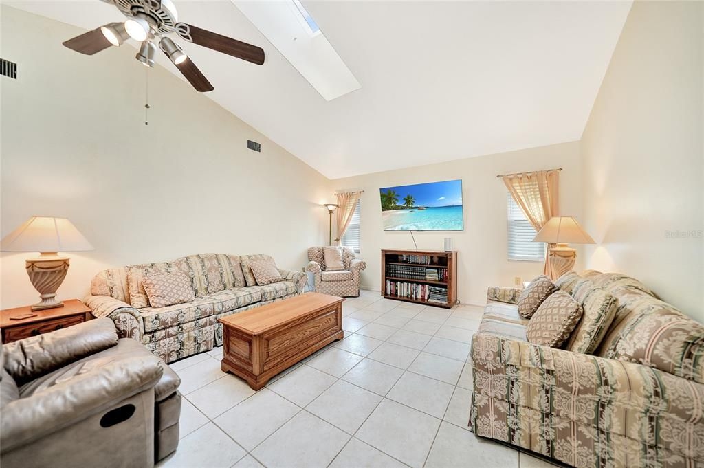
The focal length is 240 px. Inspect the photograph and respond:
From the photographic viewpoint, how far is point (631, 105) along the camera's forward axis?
6.00ft

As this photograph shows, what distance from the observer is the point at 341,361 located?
7.42ft

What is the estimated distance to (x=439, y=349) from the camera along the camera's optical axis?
98.3 inches

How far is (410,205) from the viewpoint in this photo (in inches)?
178

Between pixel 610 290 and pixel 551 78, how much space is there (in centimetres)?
214

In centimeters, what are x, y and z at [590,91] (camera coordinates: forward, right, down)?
(253, 252, -151)

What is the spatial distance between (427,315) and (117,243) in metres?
4.02

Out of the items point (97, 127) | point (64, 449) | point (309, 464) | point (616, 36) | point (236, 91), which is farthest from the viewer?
point (236, 91)

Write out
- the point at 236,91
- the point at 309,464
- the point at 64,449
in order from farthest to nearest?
the point at 236,91, the point at 309,464, the point at 64,449

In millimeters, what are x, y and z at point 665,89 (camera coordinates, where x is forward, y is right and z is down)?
(1446, 1899, -876)

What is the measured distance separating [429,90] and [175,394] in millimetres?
3523

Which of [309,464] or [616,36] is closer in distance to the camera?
[309,464]

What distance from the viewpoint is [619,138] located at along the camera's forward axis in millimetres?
2031

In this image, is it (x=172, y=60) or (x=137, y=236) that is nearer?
(x=172, y=60)

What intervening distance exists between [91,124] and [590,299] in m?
4.60

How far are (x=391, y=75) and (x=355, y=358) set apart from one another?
9.94ft

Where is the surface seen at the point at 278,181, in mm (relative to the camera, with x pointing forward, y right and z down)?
(4465, -1384, -991)

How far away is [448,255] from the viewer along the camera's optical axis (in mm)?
3895

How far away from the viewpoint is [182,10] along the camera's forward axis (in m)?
2.30

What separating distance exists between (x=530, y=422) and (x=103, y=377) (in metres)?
2.06

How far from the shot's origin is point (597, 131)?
2.56m

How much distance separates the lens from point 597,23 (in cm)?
195

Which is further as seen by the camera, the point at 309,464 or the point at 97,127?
the point at 97,127
